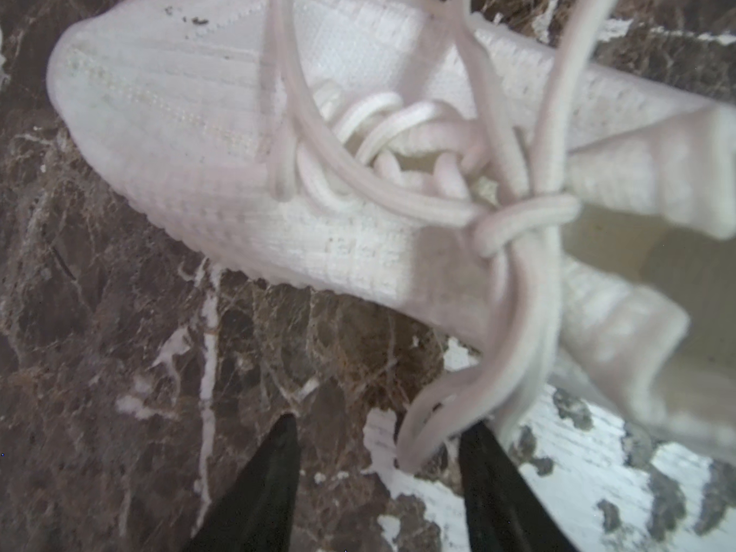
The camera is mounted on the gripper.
1. Could you estimate how far the white shoe near (721,215) is from the fingertips of the gripper, in centimeters?
8.4
